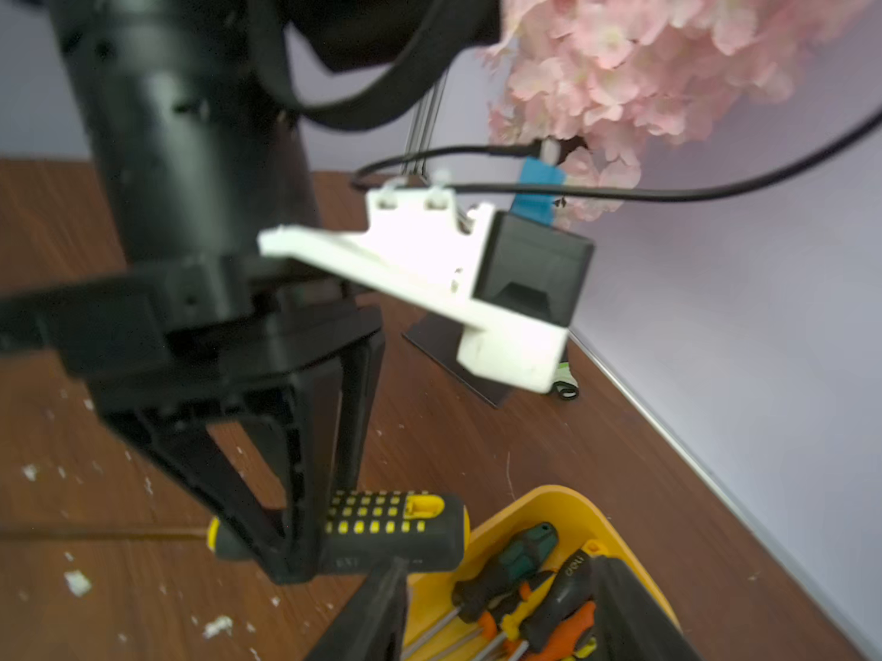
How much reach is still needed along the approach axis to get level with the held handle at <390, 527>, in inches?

roughly 1.6 inches

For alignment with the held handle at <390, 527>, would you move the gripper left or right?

left

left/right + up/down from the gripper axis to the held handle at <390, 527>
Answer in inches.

left: 1.4 inches, down: 1.2 inches

